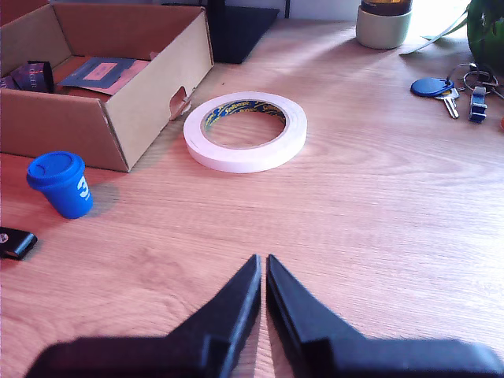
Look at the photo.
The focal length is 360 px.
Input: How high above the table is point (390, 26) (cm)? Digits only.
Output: 2.7
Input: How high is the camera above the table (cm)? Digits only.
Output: 19.4
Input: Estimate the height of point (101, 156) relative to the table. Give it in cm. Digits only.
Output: 1.6
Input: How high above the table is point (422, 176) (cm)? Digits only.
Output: 0.0
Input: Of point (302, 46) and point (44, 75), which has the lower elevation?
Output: point (302, 46)
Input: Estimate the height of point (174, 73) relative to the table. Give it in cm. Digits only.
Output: 3.9
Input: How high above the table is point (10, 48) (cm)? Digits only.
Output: 4.7
